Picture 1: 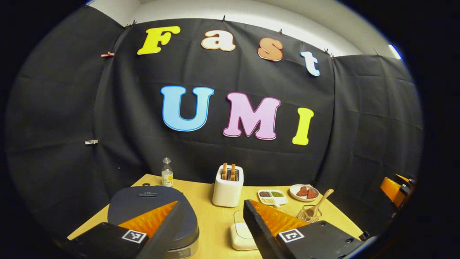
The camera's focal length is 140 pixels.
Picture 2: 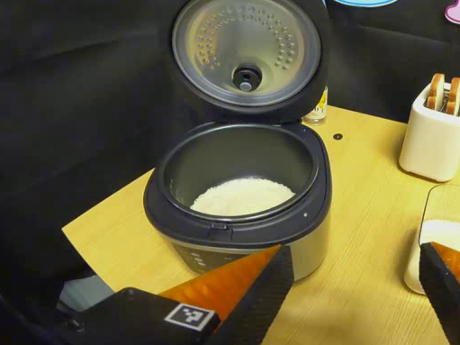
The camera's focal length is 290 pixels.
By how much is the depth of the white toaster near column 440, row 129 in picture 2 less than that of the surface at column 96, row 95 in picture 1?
211 mm
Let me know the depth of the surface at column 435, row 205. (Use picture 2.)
409 mm
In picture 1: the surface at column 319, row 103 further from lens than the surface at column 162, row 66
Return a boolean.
true
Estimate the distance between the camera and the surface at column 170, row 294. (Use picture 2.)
114 mm
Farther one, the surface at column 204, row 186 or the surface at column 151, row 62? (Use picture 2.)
the surface at column 151, row 62
